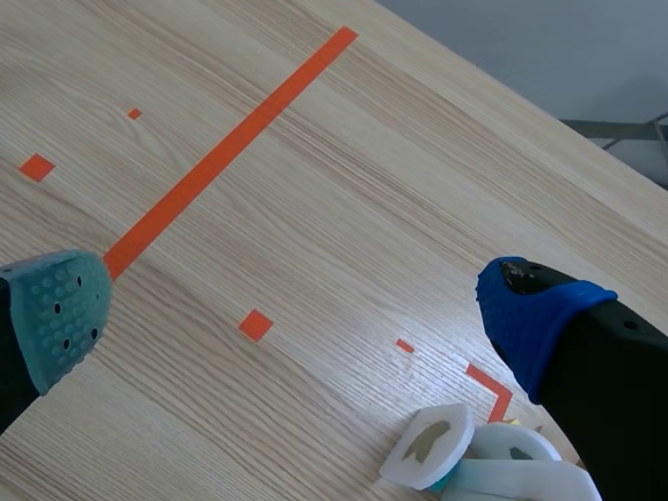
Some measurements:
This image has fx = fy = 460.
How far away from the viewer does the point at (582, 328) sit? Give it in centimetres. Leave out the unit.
8.2

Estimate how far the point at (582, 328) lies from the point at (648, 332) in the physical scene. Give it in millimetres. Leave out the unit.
11

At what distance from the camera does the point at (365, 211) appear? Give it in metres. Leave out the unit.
0.415

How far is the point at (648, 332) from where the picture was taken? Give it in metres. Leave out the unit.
0.074

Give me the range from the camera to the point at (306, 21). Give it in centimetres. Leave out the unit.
49.1

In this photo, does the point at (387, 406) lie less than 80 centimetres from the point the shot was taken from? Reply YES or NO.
YES

